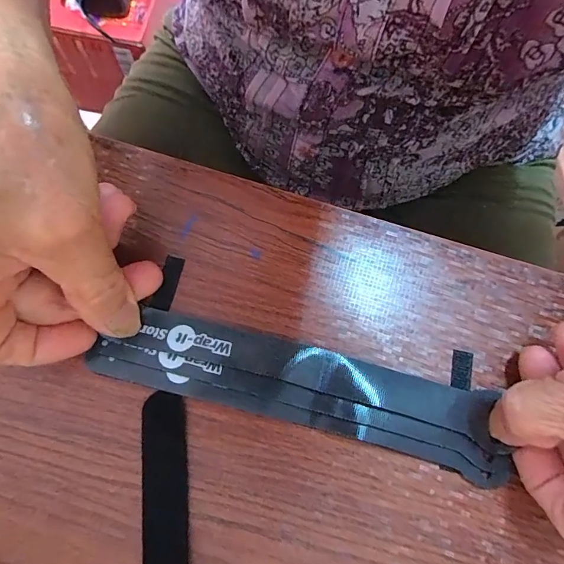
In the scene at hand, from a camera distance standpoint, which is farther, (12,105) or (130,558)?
(130,558)

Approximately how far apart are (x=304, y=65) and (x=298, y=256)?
12.4 cm

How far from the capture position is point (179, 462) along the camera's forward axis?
0.18m

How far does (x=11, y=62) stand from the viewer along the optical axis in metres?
0.14

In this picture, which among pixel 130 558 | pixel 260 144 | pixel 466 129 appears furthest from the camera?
pixel 260 144

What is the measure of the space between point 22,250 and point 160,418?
9.1 centimetres

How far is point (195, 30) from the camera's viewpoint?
0.33 metres

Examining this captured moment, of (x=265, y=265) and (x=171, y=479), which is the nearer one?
(x=171, y=479)

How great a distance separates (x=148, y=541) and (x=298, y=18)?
25.4 cm

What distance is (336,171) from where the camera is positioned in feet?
1.04

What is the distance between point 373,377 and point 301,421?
4.0 cm

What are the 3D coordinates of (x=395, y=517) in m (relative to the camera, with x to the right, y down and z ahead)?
(0.050, 0.103, 0.177)

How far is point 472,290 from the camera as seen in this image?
8.11 inches

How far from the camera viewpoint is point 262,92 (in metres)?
0.28

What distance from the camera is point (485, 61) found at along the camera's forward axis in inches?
7.47

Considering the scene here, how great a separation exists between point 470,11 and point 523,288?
13.1 centimetres

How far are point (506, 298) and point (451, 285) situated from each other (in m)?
0.03

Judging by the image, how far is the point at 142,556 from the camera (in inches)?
6.57

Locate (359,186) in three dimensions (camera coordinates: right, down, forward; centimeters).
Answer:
(6.2, -7.7, 32.5)

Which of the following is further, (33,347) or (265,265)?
(265,265)

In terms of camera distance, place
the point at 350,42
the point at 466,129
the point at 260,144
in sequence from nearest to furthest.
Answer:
the point at 350,42, the point at 466,129, the point at 260,144

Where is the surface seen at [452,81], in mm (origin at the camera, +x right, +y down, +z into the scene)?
(88, -104, 209)

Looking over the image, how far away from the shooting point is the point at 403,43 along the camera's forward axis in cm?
19.4
